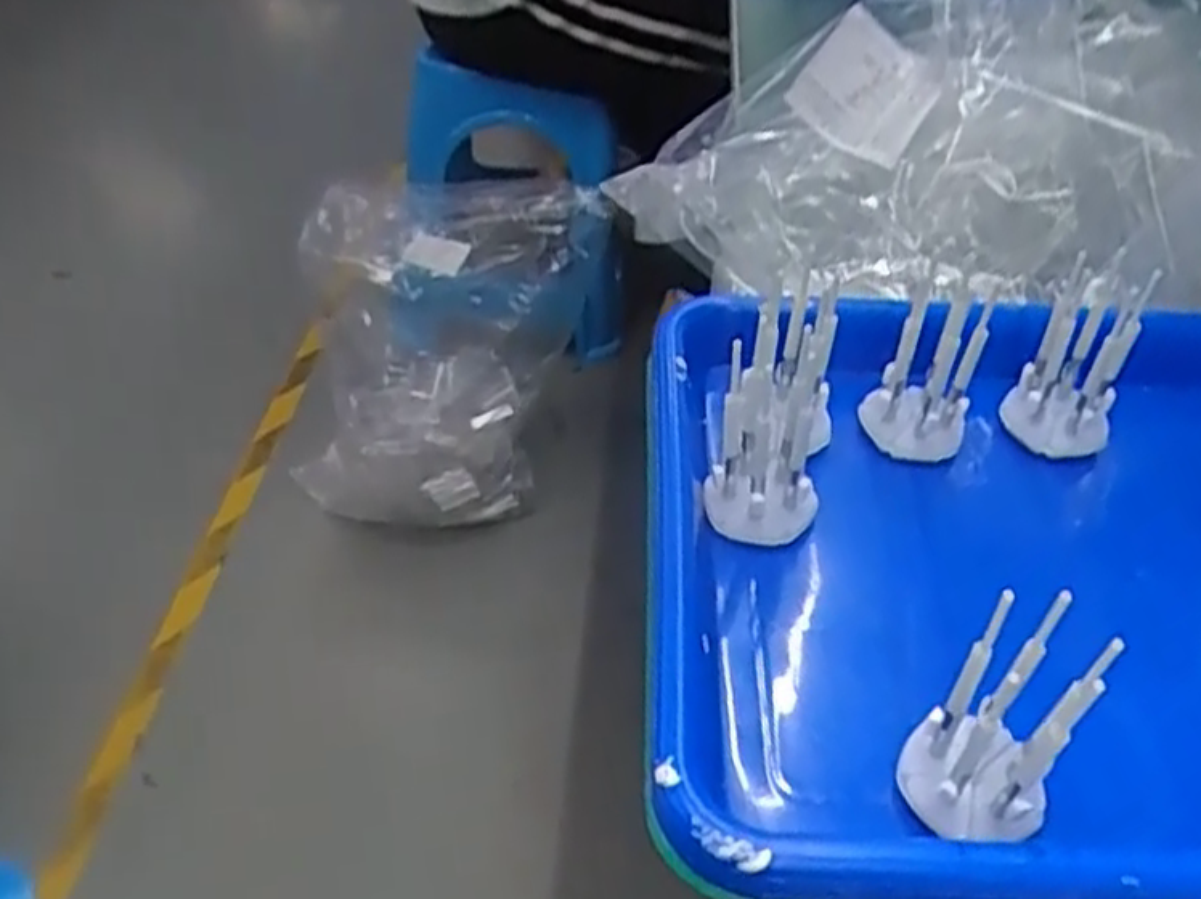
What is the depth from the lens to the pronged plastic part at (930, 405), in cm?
41.1
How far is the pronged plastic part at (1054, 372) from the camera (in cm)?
41.0
